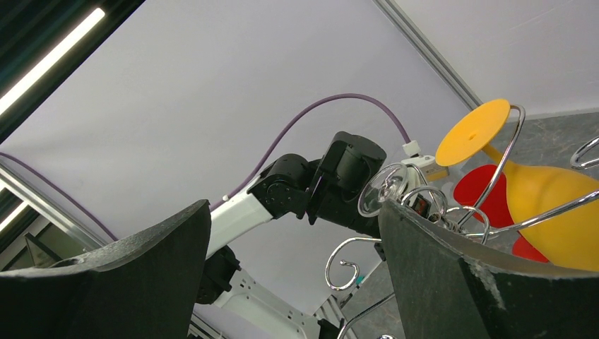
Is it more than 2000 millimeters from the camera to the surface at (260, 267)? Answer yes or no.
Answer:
No.
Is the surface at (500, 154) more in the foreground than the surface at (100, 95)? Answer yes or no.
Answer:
Yes.
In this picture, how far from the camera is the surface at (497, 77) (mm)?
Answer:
793
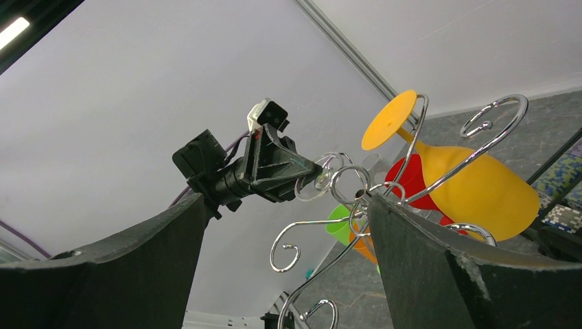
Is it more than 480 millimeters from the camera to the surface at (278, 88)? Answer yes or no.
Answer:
Yes.
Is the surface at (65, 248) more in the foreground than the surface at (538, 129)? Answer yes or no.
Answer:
No.
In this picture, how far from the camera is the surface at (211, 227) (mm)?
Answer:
840
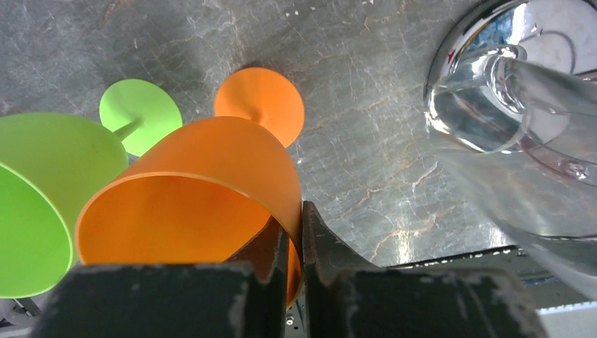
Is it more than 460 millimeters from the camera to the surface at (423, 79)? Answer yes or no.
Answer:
No.
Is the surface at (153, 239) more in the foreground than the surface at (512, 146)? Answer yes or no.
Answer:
Yes.
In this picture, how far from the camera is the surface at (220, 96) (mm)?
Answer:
251
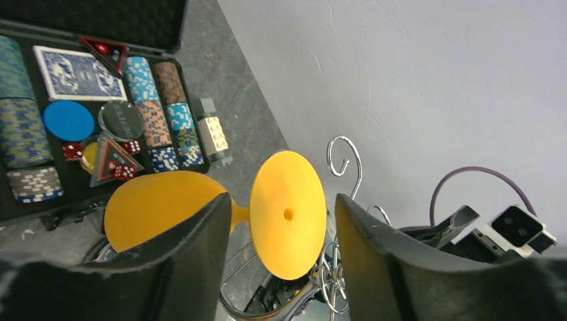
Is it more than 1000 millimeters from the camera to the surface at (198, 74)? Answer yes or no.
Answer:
No.
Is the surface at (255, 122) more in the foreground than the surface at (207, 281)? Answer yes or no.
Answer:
No.
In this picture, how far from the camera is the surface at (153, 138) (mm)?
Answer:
418
